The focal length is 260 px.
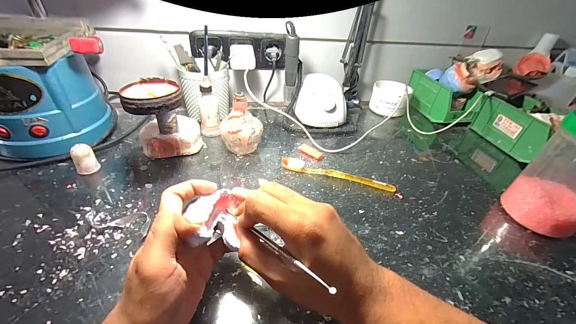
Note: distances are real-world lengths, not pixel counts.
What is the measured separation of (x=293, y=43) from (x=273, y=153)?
0.220 meters

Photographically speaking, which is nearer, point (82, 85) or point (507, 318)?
point (507, 318)

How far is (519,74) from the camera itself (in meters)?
0.660

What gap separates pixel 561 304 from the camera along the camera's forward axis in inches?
11.48

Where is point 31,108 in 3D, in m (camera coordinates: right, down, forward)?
(-0.370, -0.077, 0.369)

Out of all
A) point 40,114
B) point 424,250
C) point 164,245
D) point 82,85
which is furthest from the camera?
point 82,85

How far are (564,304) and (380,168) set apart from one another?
276 mm

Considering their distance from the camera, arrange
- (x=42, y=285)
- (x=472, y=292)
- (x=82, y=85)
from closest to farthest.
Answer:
(x=42, y=285), (x=472, y=292), (x=82, y=85)

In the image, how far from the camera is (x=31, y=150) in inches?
15.70

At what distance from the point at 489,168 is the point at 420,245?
1.298ft

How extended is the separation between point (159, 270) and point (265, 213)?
0.082 metres

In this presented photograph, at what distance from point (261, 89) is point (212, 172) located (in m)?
0.306

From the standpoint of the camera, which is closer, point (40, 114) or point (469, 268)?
point (469, 268)

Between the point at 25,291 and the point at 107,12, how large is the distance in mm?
480

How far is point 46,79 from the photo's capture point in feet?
1.192

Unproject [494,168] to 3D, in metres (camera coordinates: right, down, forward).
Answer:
(0.465, 0.015, 0.578)

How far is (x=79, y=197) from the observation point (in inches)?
14.09

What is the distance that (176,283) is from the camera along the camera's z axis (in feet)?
0.607

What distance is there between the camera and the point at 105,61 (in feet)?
1.795

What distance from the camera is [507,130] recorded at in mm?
545

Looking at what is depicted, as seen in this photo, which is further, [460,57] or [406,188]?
[460,57]

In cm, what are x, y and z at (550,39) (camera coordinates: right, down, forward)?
(71.8, -33.4, 70.0)

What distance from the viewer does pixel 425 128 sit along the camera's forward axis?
0.634 metres
